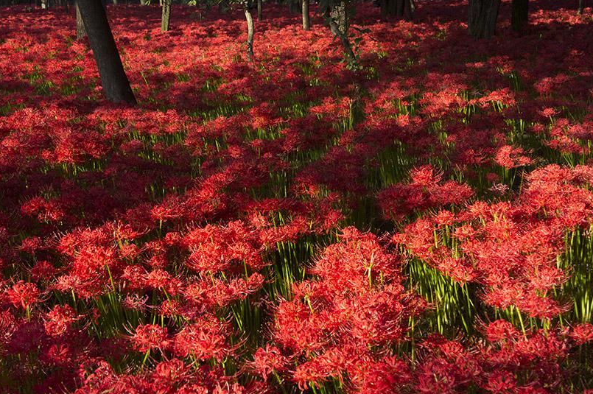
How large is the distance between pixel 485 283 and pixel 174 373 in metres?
2.00

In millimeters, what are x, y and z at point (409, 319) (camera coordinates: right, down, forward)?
(691, 749, 2696)

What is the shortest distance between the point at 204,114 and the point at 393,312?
7.94 meters

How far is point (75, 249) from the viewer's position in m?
3.34

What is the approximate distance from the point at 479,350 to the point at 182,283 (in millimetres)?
1897

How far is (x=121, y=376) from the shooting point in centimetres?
201

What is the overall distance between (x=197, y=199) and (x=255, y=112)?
11.3 feet

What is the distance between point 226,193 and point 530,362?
10.8 feet

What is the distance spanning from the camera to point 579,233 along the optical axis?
375cm

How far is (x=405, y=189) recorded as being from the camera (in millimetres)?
4039

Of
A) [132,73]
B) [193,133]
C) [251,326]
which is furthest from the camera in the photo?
[132,73]

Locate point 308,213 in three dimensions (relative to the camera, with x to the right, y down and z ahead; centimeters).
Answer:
(10, 15, 391)

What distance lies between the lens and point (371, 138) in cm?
571

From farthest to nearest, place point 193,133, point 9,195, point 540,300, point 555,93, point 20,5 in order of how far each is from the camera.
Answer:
point 20,5 → point 555,93 → point 193,133 → point 9,195 → point 540,300

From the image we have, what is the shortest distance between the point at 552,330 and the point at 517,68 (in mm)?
10138

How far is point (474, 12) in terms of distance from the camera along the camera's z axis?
15516 millimetres

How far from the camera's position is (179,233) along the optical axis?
12.4ft

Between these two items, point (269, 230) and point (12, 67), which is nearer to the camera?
point (269, 230)

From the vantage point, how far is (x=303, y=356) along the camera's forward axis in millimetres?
2637

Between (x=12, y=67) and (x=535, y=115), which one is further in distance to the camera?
(x=12, y=67)

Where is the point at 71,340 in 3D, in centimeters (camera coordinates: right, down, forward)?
(-123, 78, 240)

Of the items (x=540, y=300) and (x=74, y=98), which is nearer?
(x=540, y=300)

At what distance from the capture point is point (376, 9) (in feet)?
88.5
